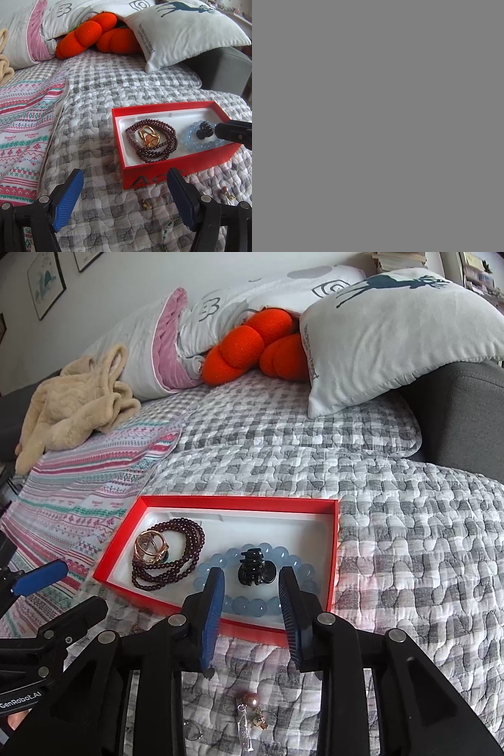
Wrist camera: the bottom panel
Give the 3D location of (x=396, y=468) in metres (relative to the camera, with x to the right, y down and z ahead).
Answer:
(0.171, -0.045, 0.243)

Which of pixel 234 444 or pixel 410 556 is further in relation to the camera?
pixel 234 444

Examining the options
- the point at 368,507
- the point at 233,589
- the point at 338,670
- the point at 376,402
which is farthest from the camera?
the point at 376,402

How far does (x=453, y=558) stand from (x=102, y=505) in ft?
1.779

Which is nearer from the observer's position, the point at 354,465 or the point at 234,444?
the point at 354,465

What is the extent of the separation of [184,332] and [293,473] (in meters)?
0.780

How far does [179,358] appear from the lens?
698 millimetres

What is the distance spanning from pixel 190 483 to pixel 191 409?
330 mm

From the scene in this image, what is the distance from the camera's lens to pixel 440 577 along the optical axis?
5.76 inches

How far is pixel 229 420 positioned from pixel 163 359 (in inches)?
19.11

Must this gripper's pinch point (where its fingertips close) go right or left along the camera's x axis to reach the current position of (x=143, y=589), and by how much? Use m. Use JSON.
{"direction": "left", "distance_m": 0.087}

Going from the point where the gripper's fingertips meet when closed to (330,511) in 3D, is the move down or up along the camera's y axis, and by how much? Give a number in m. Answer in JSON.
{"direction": "up", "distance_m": 0.037}

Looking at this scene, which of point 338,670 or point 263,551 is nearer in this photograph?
point 338,670

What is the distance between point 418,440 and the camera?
0.289m

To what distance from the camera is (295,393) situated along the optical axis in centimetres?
47.8

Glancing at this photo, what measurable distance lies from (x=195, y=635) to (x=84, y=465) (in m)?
0.748

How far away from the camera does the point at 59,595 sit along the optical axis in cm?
27.6

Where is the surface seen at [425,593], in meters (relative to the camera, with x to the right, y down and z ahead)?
(0.137, 0.069, 0.142)

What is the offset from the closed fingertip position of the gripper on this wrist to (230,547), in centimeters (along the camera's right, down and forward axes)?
(-1.8, -0.9, 4.9)

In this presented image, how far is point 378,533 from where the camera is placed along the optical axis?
19.2cm

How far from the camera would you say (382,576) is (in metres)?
0.165

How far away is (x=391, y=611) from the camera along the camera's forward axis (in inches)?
5.65

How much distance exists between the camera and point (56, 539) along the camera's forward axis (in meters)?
0.387

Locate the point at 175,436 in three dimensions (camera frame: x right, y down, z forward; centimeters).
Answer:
(-15.7, -13.9, 45.6)

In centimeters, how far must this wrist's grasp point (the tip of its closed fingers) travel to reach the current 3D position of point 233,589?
3.2

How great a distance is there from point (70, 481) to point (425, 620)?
2.782 feet

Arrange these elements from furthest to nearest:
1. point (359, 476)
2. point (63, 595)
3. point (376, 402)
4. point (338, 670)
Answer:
point (376, 402), point (63, 595), point (359, 476), point (338, 670)
